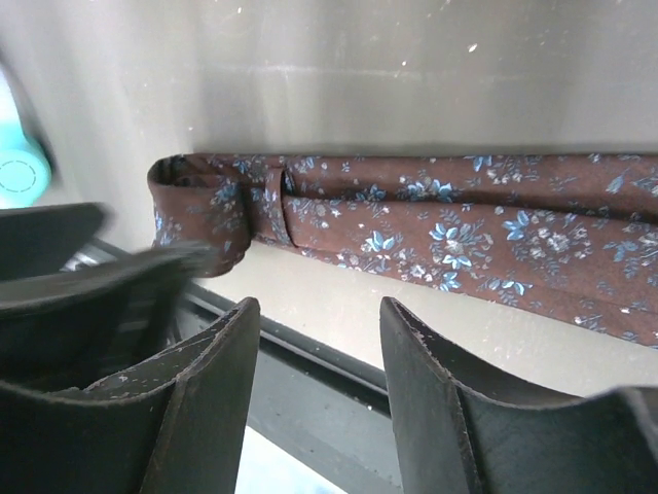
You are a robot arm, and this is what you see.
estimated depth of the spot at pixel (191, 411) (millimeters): 72
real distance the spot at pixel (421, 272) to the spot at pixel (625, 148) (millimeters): 101
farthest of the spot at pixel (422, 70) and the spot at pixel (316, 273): spot at pixel (316, 273)
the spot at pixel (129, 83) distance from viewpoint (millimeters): 301
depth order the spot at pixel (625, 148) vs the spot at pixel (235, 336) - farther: spot at pixel (625, 148)
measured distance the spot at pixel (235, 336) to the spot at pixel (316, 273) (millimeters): 163
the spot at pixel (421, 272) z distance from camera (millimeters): 211
